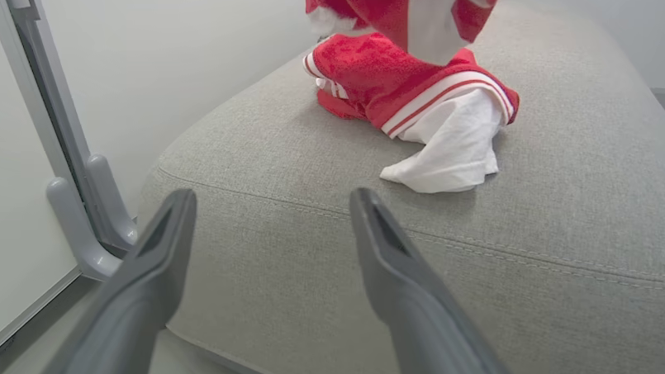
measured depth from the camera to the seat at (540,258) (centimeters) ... 29.5
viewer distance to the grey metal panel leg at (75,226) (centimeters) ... 62.5
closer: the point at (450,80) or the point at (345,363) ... point at (450,80)
